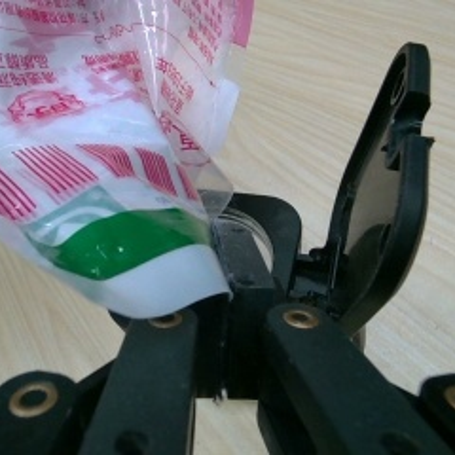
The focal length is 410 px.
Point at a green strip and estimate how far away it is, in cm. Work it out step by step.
Location: (126, 239)
Opposite edges: (55, 263), (200, 220)
Size in the image = √((200 - 55)² + (263 - 220)²) = 151 px
Physical size ≈ 3.2 cm
Distance from the camera = focal length · physical size / size in the image = 410 · 3.2 / 151 = 8.7 cm
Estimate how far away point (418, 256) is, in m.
0.237
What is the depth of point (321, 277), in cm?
15.4
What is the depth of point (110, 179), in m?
0.089
